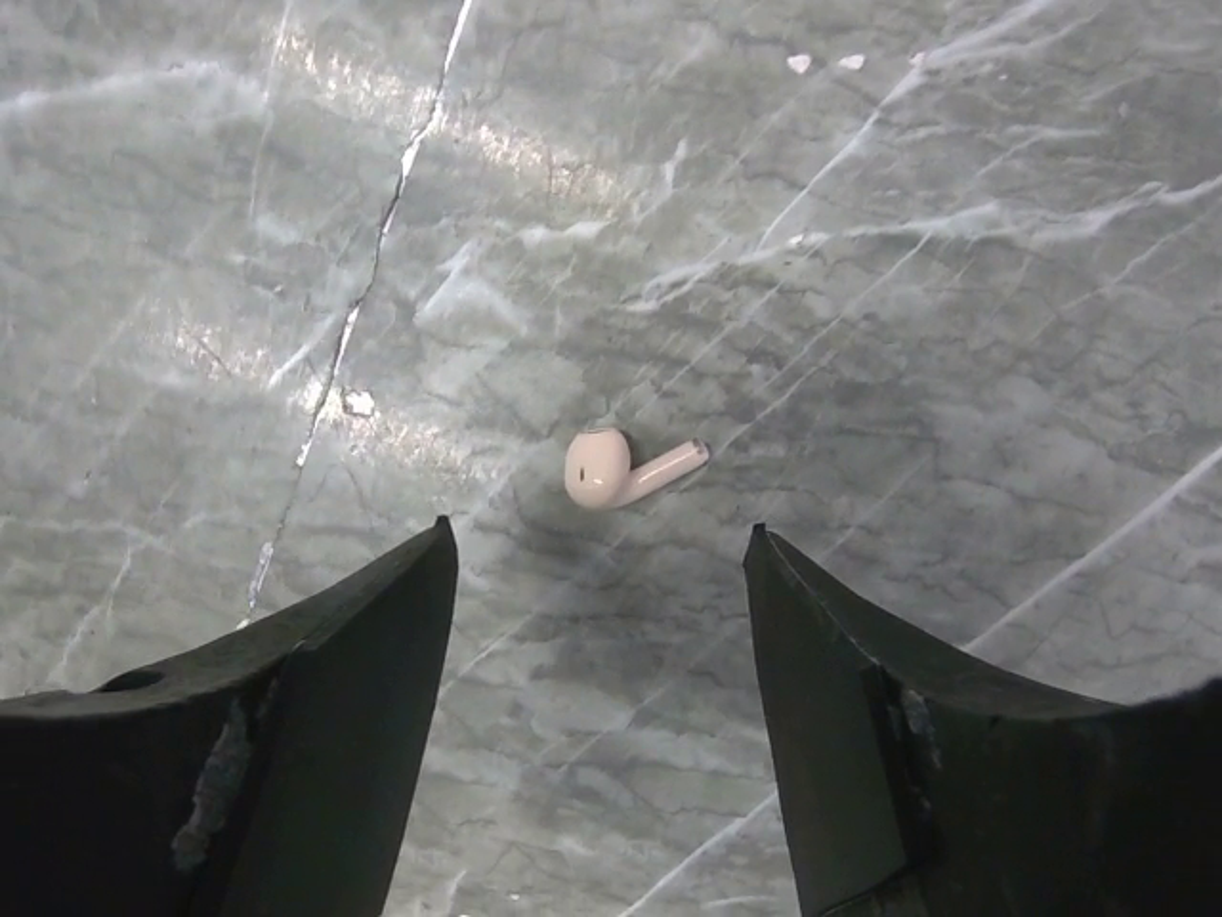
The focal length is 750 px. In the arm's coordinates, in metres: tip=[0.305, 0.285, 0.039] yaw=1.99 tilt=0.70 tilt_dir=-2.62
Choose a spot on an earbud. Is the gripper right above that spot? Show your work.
Earbud: at (600, 476)
Where the gripper would land: (613, 513)
Offset right in the picture ~ -0.003 m
Offset up in the picture ~ 0.009 m
Picture right, in the arm's axes = (cos(yaw), sin(yaw)) = (cos(1.99), sin(1.99)) = (-0.407, 0.913)
Picture up, in the arm's axes = (-sin(yaw), cos(yaw)) = (-0.913, -0.407)
Move = offset right * picture right + offset up * picture up = -0.003 * (-0.407, 0.913) + 0.009 * (-0.913, -0.407) = (-0.007, -0.006) m
Target = tip + move = (0.305, 0.285) + (-0.007, -0.006) = (0.298, 0.279) m
Length of the move = sqrt((-0.007)**2 + (-0.006)**2) = 0.009 m
Lined up (within 0.02 m)? 0.009 < 0.02, so yes
